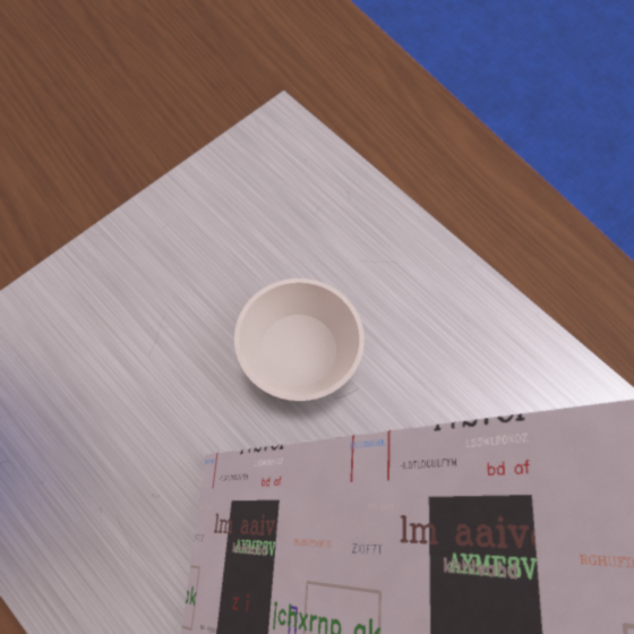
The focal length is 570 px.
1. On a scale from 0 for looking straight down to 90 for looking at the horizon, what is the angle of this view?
22°.
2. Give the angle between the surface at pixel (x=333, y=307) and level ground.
63°.
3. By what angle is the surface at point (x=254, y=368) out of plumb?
27°.
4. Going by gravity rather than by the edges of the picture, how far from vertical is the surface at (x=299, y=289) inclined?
22°.
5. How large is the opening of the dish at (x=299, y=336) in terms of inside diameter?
6.2 centimetres.
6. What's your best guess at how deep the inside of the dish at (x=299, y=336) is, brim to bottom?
2.0 centimetres.
